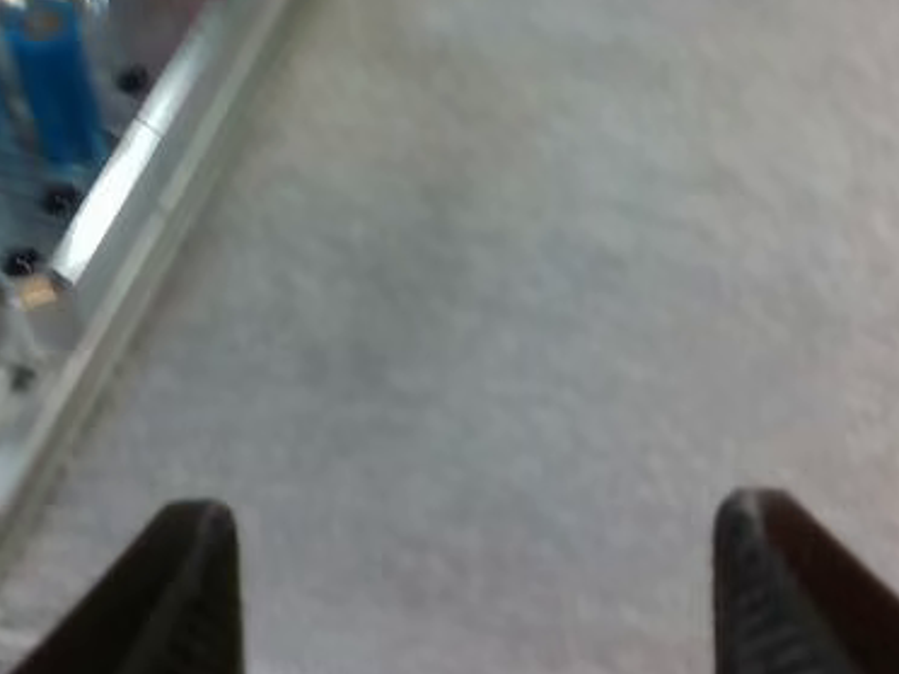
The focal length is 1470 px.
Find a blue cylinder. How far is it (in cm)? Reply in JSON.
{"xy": [47, 47], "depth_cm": 36.9}
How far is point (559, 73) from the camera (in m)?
0.495
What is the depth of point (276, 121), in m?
0.480
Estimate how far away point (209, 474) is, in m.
0.401
